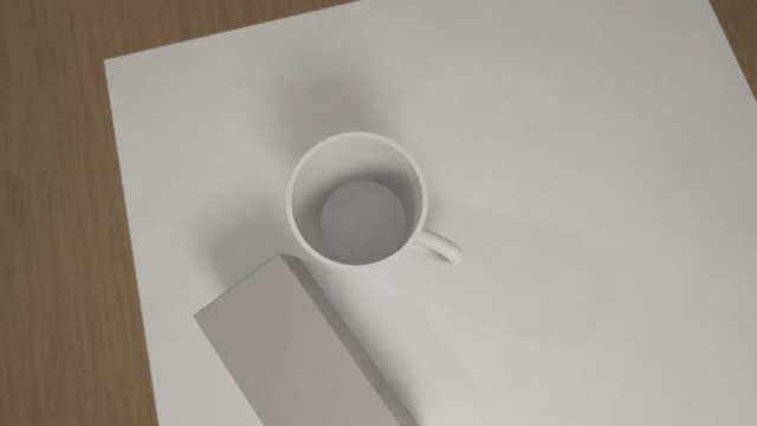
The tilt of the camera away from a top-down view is 10°.
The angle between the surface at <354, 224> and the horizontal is 0°.
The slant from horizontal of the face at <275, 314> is 0°.
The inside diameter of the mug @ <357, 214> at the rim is 75 millimeters.
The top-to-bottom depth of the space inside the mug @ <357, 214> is 89 millimeters.
